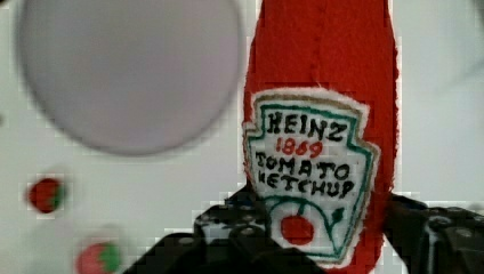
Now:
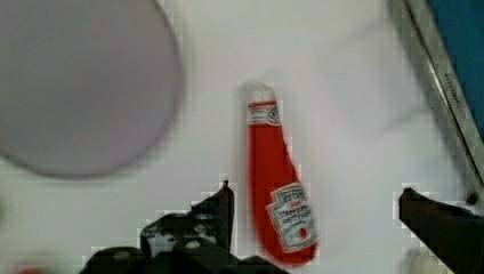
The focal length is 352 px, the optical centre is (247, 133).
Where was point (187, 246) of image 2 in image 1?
on the gripper
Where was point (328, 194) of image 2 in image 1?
hidden
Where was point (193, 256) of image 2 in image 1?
on the gripper
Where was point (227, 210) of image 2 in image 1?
on the gripper
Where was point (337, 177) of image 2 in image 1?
hidden
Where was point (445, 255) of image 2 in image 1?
on the gripper
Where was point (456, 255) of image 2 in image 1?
on the gripper
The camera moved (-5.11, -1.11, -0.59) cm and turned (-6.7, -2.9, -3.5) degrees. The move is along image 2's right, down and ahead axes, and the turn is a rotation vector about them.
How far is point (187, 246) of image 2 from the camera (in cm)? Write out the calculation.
Match in image 1: it moves with the camera, so can't triangulate
Depth: about 10.1 cm
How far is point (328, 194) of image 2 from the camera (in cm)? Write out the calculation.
Match in image 1: hidden, so can't triangulate
Depth: about 42.4 cm
